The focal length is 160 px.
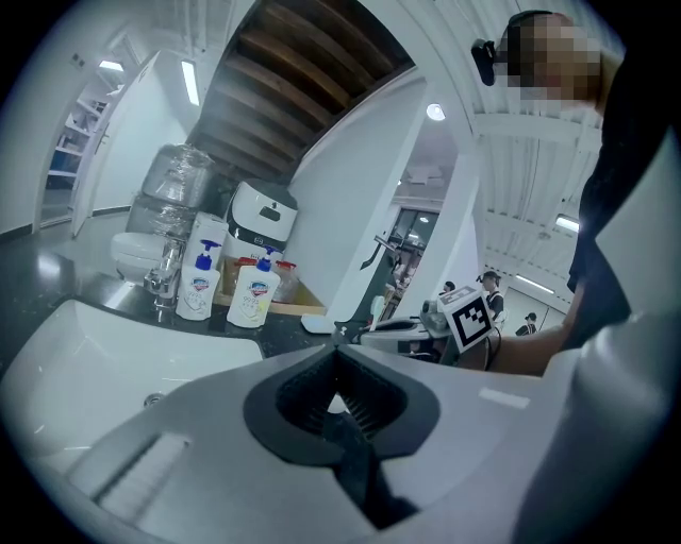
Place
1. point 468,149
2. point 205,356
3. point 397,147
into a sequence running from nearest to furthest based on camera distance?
point 205,356, point 397,147, point 468,149

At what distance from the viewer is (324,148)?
1690mm

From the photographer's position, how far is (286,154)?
165.0 cm

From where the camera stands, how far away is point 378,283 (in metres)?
1.51

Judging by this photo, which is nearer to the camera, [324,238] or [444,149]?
[324,238]

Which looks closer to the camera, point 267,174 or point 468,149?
point 468,149

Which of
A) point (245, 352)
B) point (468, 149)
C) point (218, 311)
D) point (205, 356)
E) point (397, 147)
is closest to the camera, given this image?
point (205, 356)

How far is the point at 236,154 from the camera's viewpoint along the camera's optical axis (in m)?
1.59

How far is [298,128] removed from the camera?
137.1 cm

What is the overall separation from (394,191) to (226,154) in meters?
2.11

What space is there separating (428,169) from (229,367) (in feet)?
21.65

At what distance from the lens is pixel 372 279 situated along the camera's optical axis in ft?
4.75

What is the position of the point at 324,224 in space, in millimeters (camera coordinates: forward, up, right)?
(1193, 342, -112)

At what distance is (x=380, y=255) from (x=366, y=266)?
178mm

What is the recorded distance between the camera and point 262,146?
5.178 feet

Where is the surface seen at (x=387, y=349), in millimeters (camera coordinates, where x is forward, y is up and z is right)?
(218, -118, 73)

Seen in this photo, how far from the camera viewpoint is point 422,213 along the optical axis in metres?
6.30

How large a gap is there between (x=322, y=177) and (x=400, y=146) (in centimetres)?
82.8

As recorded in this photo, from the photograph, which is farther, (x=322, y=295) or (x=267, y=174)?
(x=267, y=174)

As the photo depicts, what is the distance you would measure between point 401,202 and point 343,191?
22.485 feet

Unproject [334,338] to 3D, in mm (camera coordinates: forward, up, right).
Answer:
(474, -214, -13)

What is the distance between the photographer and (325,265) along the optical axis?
1056mm

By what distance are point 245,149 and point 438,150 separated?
15.192 ft
